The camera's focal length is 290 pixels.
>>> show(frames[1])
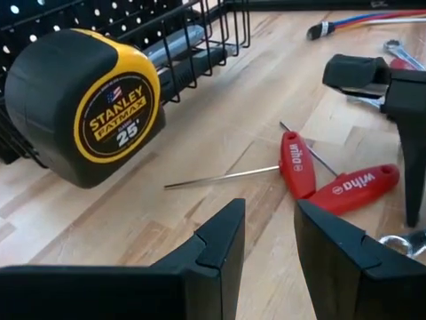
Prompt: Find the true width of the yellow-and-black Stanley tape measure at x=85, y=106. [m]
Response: Roughly 0.082 m.

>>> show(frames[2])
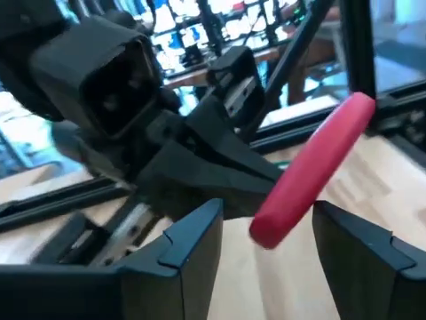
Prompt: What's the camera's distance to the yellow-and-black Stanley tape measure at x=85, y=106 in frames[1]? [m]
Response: Maybe 0.151 m.

